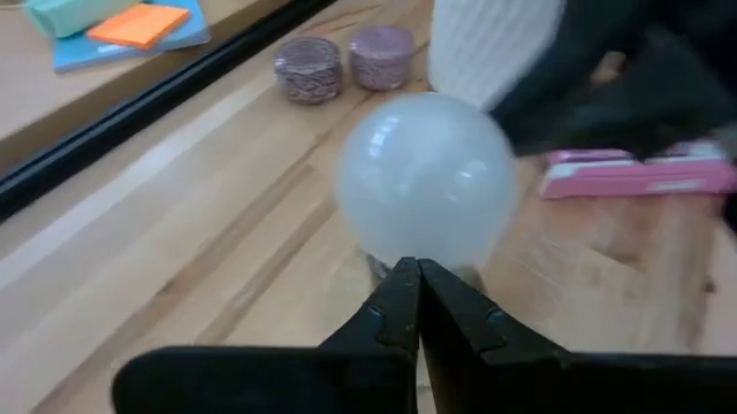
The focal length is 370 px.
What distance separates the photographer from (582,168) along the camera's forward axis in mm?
265

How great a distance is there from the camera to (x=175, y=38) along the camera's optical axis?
39.2 centimetres

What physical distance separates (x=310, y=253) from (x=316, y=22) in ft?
1.041

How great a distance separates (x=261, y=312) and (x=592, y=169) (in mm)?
247

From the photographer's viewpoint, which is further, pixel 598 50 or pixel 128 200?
pixel 128 200

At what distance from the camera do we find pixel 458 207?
11.6cm

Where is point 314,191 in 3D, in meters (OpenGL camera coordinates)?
(-0.044, 0.015, -0.289)

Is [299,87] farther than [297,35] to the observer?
No

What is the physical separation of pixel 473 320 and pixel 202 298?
0.214 m

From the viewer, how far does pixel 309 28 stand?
1.430ft

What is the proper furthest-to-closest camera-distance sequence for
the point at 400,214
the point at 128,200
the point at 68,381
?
the point at 128,200 → the point at 68,381 → the point at 400,214

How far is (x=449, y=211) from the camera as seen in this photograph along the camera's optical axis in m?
0.116

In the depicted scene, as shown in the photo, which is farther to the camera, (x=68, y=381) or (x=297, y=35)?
(x=297, y=35)

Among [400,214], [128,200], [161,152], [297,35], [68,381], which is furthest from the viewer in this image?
[297,35]

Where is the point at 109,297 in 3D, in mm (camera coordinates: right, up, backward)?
(-168, -56, -237)

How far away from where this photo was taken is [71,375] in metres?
0.209

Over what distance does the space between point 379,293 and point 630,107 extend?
10.7 cm

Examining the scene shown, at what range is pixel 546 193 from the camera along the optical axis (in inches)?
11.01

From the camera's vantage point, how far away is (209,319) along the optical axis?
0.750 feet

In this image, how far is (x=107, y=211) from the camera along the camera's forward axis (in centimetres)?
27.7

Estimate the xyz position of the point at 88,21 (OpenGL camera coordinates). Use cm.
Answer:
(-30.4, 20.3, -39.5)

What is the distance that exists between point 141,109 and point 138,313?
187 millimetres

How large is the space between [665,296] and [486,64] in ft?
0.684
